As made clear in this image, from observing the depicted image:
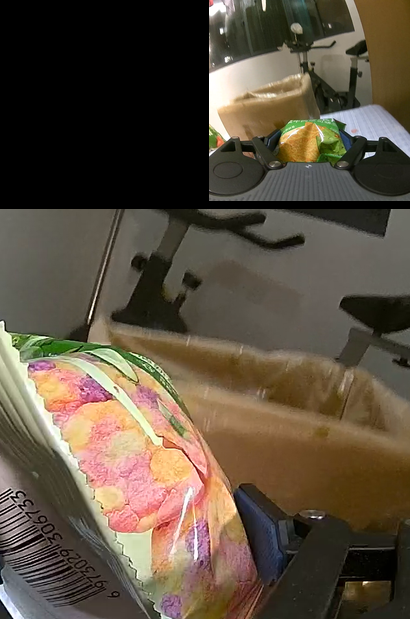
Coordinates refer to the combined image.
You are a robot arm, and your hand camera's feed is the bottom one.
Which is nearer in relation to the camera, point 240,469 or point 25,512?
point 25,512

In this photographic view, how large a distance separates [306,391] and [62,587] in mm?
426

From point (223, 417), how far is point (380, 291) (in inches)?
48.19

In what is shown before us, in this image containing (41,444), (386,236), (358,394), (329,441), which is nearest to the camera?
(41,444)

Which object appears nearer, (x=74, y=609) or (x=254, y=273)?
(x=74, y=609)

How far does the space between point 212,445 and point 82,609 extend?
18.7 centimetres

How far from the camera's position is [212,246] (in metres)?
1.526

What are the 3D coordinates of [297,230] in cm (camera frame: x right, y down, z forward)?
(30.3, -56.7, 142.8)

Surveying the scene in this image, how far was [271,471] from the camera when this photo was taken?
29.8cm

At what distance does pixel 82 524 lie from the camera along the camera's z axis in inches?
3.90

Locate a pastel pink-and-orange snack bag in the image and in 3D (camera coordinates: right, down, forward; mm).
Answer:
(104,476), at (-22, 14, 102)

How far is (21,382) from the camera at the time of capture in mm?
98

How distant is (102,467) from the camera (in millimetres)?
103

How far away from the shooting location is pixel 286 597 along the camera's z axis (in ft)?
0.249

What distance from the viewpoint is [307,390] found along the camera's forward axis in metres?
0.502

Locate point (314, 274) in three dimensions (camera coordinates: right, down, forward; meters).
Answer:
(0.344, -0.421, 1.420)

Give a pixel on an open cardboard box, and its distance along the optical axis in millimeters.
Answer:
[304,431], 291 millimeters

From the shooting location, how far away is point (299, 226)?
4.661ft

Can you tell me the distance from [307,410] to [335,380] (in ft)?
0.145
